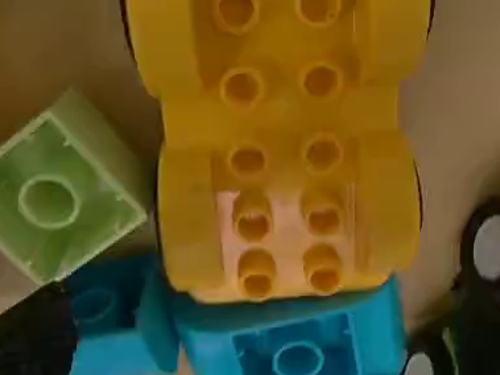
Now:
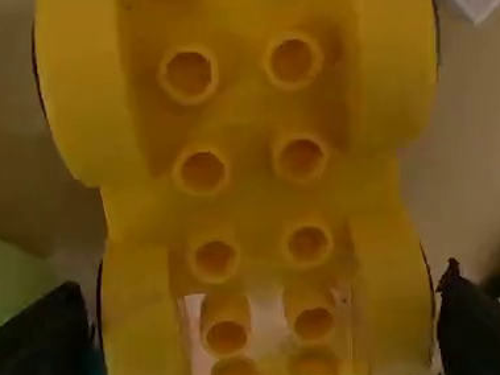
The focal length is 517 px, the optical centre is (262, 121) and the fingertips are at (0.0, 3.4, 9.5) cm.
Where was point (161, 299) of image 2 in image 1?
[204, 191]
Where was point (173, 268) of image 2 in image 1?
[214, 167]
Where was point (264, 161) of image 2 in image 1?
[291, 84]
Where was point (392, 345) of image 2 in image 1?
[386, 246]
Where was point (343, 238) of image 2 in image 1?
[352, 152]
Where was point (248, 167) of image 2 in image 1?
[278, 87]
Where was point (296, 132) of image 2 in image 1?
[318, 61]
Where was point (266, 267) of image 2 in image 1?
[288, 172]
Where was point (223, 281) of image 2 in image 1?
[253, 181]
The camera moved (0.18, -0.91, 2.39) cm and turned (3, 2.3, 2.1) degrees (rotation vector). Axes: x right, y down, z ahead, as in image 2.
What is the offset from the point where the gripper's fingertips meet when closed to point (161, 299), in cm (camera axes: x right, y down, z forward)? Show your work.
Match in image 1: (204, 191)
Lens distortion: small
Corrected for the turn = (204, 191) rotated by (-3, -2.3, -2.1) degrees = (185, 222)
Parallax in y = 222 - 299 = -77 px
Pixels from centre = 222 - 121 = 101 px
Depth = (focal length * move down - pixels from centre * move ahead) / parallax = (517 * (-0.91) - 101 * 2.39) / (-77) = (-470.47 - 241.39) / (-77) = -711.86 / (-77) = 9.2 cm
Right of the camera = (x - centre x) * depth / focal length = (161 - 262) * 9.2 / 517 = -1.8 cm
Down from the camera = (y - centre y) * depth / focal length = (299 - 121) * 9.2 / 517 = 3.2 cm
From the fingertips = (right, down, depth) - fingertips = (-1.8, 3.2, 9.2) - (0.0, 3.4, 9.5) = (-1.8, -0.2, -0.3) cm
Between the fingers? yes
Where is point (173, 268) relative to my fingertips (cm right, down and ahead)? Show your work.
Match in image 1: (214, 167)
Lens distortion: small
Corrected for the turn = (214, 167) rotated by (-3, -2.3, -2.1) degrees = (195, 197)
Parallax in y = 197 - 268 = -71 px
Pixels from centre = 197 - 121 = 76 px
Depth = (focal length * move down - pixels from centre * move ahead) / parallax = (517 * (-0.91) - 76 * 2.39) / (-71) = (-470.47 - 181.64) / (-71) = -652.11 / (-71) = 9.2 cm
Right of the camera = (x - centre x) * depth / focal length = (173 - 262) * 9.2 / 517 = -1.6 cm
Down from the camera = (y - centre y) * depth / focal length = (268 - 121) * 9.2 / 517 = 2.6 cm
From the fingertips = (right, down, depth) - fingertips = (-1.6, 2.6, 9.2) - (0.0, 3.4, 9.5) = (-1.6, -0.8, -0.3) cm
Between the fingers? yes
